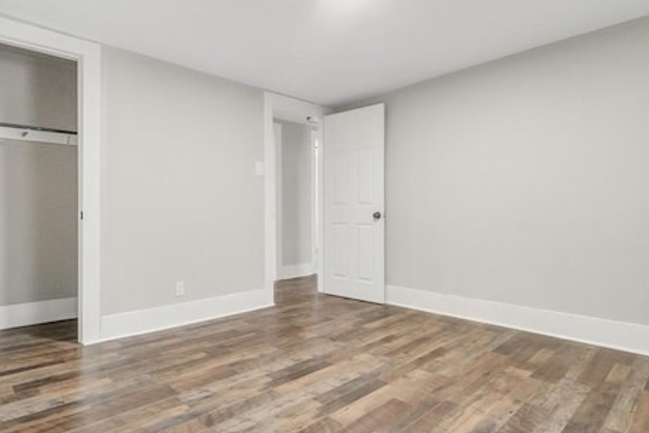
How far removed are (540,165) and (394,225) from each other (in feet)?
4.70

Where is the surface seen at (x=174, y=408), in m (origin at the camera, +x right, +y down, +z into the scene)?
(-0.73, 0.92, 1.84)

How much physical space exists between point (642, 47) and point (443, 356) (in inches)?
95.6

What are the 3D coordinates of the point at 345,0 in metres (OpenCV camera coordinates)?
(0.12, -1.29, 2.34)

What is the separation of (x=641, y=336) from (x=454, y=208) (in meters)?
1.57

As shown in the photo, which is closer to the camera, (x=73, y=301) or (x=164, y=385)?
(x=164, y=385)

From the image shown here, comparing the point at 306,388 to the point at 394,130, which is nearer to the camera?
the point at 306,388

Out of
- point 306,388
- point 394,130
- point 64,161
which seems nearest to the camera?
point 306,388

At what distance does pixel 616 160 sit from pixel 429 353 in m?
1.86

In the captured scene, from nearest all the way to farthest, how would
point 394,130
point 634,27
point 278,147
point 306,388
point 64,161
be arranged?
point 306,388
point 634,27
point 64,161
point 394,130
point 278,147

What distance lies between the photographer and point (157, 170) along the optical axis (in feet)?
10.3

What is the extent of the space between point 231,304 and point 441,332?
73.8 inches

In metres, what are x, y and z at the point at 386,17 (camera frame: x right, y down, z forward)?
(0.40, -1.29, 2.55)

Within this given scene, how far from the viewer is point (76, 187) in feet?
11.5

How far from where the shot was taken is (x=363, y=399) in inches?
77.3

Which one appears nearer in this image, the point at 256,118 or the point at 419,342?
the point at 419,342

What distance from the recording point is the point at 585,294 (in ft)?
9.53

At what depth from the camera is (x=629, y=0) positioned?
7.98ft

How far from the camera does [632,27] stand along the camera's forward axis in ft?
8.87

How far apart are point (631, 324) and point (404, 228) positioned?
1881 millimetres

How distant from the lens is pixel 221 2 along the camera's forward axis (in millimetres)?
2310

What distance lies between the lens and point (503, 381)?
2.22m

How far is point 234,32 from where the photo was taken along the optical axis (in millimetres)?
2689
